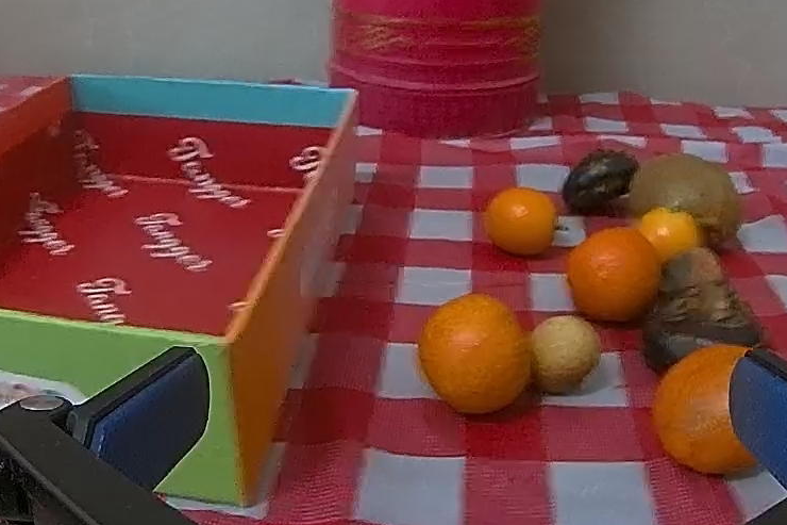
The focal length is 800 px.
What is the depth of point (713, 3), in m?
0.64
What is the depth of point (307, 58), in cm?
65.2
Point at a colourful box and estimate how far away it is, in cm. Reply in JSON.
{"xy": [109, 224], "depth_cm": 35.7}
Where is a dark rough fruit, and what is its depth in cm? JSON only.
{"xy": [599, 180], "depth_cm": 40.3}
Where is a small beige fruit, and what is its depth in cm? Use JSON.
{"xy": [564, 343], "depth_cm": 25.8}
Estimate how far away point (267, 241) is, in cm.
35.9
